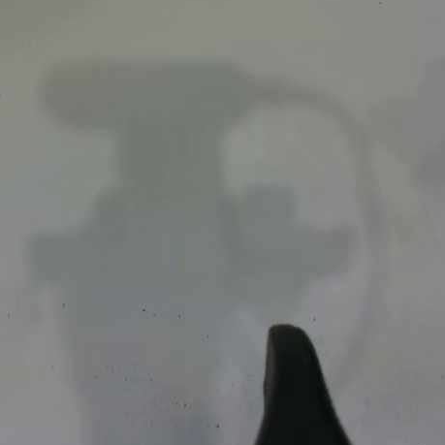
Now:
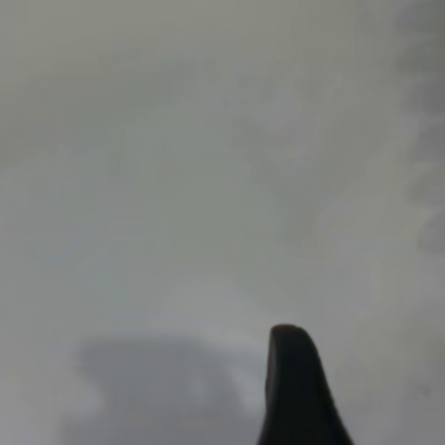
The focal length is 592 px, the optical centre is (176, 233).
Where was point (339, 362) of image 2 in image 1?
[440, 324]
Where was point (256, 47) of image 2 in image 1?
out of view
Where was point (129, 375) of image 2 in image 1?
[115, 330]
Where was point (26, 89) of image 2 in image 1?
out of view
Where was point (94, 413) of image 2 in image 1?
[61, 380]
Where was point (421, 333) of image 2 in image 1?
out of view
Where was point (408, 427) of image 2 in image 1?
out of view
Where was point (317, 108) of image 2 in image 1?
out of view
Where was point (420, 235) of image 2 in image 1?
out of view
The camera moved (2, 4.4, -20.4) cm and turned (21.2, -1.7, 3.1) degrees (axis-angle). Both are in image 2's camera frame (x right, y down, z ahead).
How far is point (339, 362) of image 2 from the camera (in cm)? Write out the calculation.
Match in image 1: (440, 324)
Lens distortion: small
Without the rotation = (440, 324) rotated by (-21.2, 1.7, -3.1) degrees = (511, 559)
Shift in y = 559 - 362 = 197 px
Pixels from centre = 559 - 233 = 326 px
Depth = (focal length · move down - pixels from centre · move ahead) / shift = (592 · 4.4 - 326 · (-20.4)) / 197 = (2604.8 - (-6650.4)) / 197 = 9255.2 / 197 = 47.0 cm
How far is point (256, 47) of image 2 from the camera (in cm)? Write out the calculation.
Match in image 1: out of view, so can't triangulate
Depth ≈ 51.9 cm
